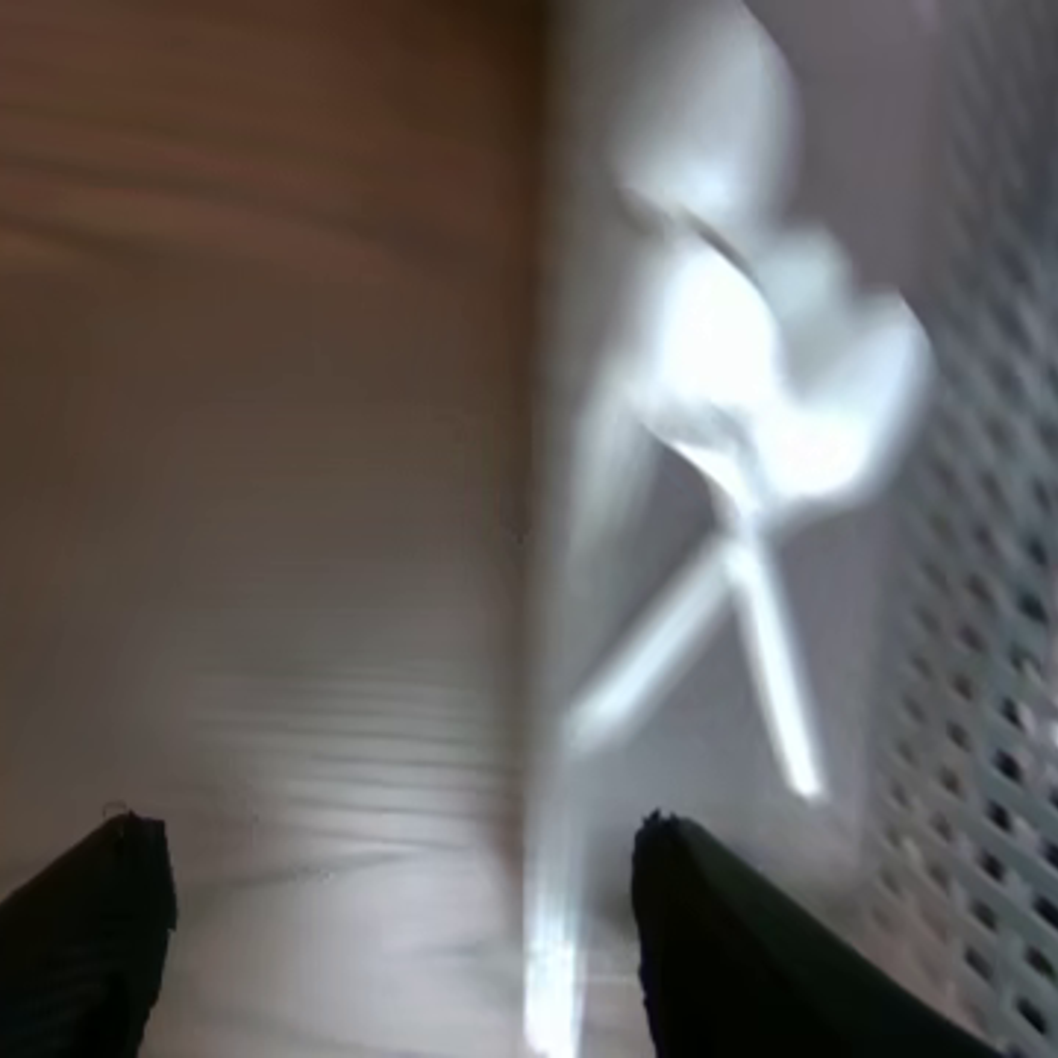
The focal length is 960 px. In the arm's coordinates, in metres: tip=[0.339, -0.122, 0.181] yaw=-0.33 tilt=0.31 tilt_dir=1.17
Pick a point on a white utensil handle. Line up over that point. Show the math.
White utensil handle: at (777, 662)
Spot straight below the gripper: (369, 550)
Offset right in the image ≈ 0.123 m
Offset up in the image ≈ -0.033 m
Image right, in the arm's axes = (cos(yaw), sin(yaw)) = (cos(-0.33), sin(-0.33)) = (0.946, -0.324)
Image up, in the arm's axes = (-sin(yaw), cos(yaw)) = (0.324, 0.946)
Move = offset right * image right + offset up * image up = 0.123 * (0.946, -0.324) + (-0.033) * (0.324, 0.946) = (0.106, -0.071) m
New position = tip + move = (0.339, -0.122) + (0.106, -0.071) = (0.445, -0.193) m
Length of the move = sqrt(0.106^2 + (-0.071)^2) = 0.128 m
Lined up before the move (within 0.02 m)? 0.128 >= 0.02, so no
